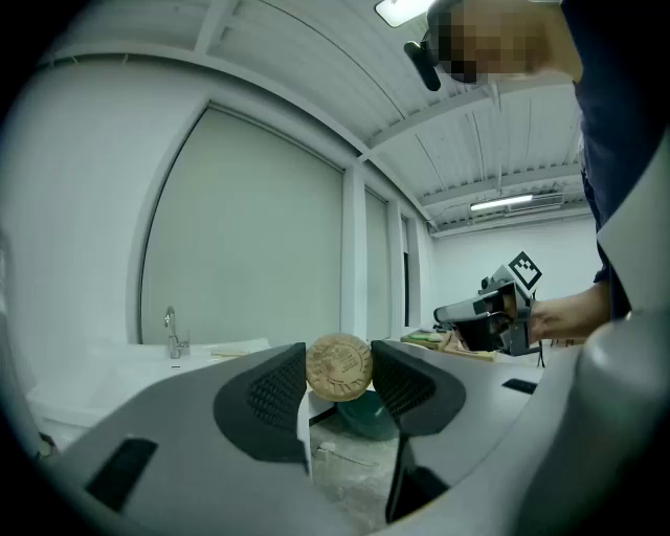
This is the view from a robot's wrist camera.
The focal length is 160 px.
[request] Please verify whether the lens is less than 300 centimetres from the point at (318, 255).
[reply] yes
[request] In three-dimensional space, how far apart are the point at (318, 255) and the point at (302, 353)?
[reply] As the crow flies, the point at (318, 255) to the point at (302, 353) is 131.6 centimetres.
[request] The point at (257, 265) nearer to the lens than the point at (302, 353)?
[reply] no
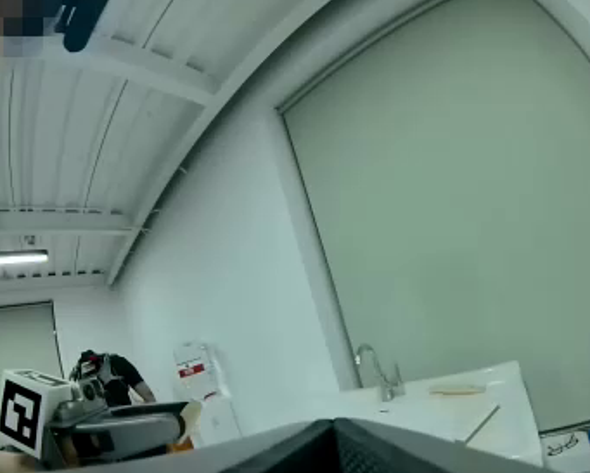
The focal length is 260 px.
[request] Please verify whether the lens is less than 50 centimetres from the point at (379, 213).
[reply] no
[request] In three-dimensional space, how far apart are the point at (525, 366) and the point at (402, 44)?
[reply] As the crow flies, the point at (525, 366) to the point at (402, 44) is 160.6 centimetres.
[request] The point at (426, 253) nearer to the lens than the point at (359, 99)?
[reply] yes
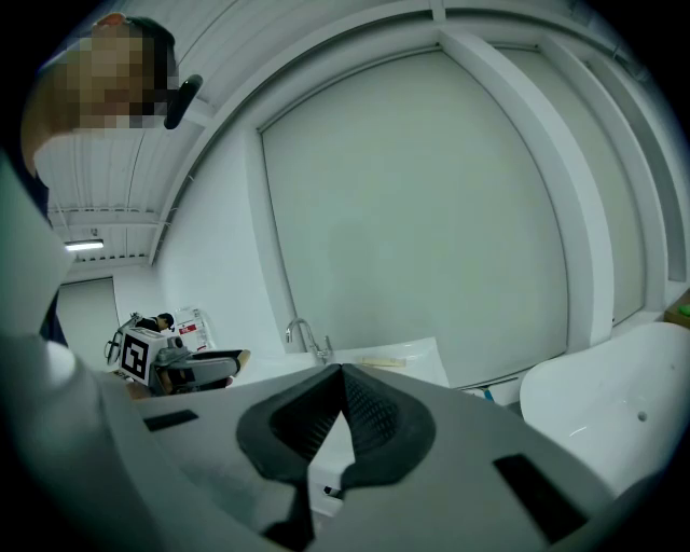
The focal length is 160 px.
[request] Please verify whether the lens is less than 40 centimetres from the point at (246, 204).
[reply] no
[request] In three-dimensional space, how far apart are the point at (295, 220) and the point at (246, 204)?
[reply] As the crow flies, the point at (295, 220) to the point at (246, 204) is 32.5 centimetres.
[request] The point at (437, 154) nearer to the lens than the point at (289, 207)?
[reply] yes
